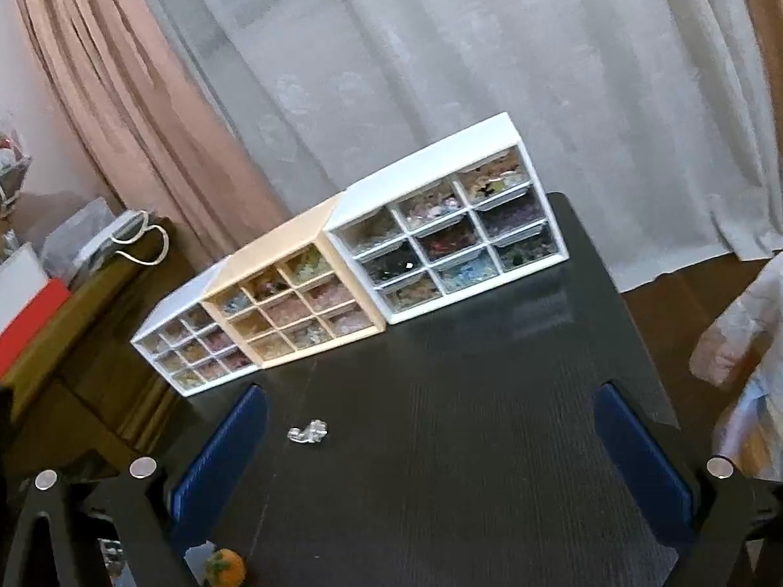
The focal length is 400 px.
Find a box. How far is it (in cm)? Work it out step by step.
Pixel: (453, 222)
Edges: (348, 266), (540, 183)
Span in the image = √((540 − 348)² + (266 − 183)²) = 209 px
Real span ≈ 17.9 cm
Depth = focal length × real span ÷ span in the image = 400 × 17.9 ÷ 209 = 34.3 cm
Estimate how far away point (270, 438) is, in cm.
32.9
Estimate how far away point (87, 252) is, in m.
0.492
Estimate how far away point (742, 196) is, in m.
0.752
